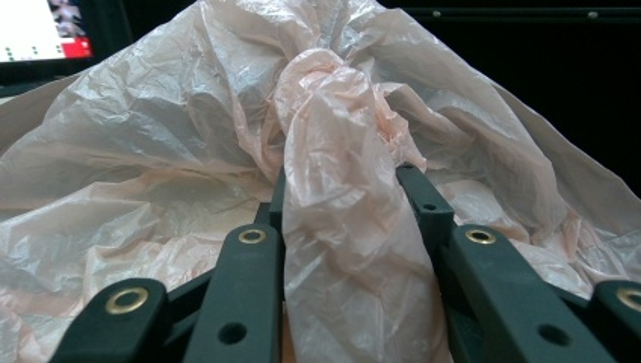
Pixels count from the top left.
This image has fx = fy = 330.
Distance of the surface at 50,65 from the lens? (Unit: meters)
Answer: 1.62 m
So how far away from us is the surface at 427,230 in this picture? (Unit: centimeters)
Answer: 8 cm
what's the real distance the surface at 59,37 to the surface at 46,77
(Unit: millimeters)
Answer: 212 mm
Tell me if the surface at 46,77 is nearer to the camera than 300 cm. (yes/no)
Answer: Yes
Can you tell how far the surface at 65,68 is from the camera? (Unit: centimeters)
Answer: 168 cm
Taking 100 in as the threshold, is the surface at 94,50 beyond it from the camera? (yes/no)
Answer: No
